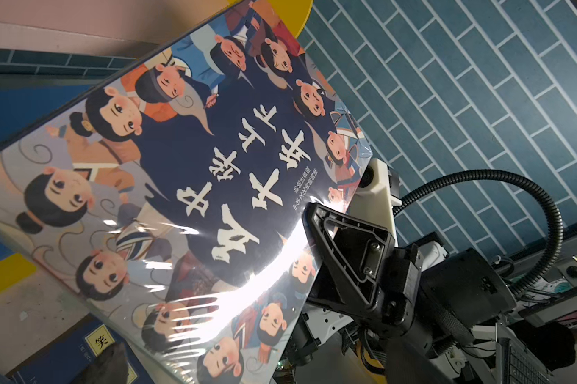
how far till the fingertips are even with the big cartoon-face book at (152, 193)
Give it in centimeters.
6.6
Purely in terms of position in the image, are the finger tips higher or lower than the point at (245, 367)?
higher
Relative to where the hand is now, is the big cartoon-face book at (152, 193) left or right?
left
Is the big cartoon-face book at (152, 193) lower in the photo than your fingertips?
no
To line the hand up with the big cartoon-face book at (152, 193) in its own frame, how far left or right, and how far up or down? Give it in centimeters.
left by 5.0; up by 2.1
